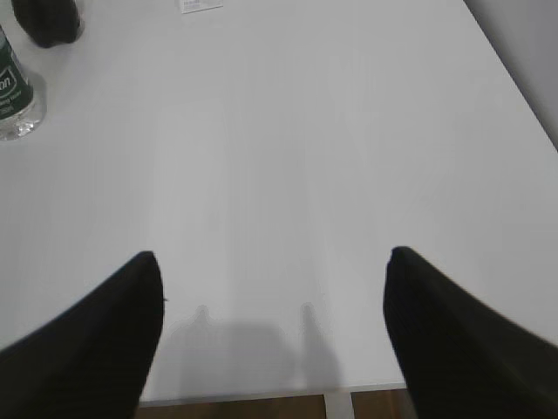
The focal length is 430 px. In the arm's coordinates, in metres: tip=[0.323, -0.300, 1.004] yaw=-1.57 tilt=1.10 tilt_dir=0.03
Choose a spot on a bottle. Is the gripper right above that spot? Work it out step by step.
Bottle: at (22, 109)
Going straight down, the gripper lands at: (287, 411)
Gap right in the picture: about -0.195 m
Gap up in the picture: about 0.203 m
Picture right, in the arm's axes = (cos(yaw), sin(yaw)) = (cos(-1.57), sin(-1.57)) = (0.001, -1.000)
Picture up, in the arm's axes = (-sin(yaw), cos(yaw)) = (1.000, 0.001)
Move = gap right * picture right + gap up * picture up = -0.195 * (0.001, -1.000) + 0.203 * (1.000, 0.001) = (0.203, 0.195) m
Goal = tip + move = (0.323, -0.300) + (0.203, 0.195) = (0.526, -0.105) m
Distance to move = sqrt(0.203^2 + 0.195^2) = 0.281 m
Lined up (within 0.02 m)? 0.281 >= 0.02, so no
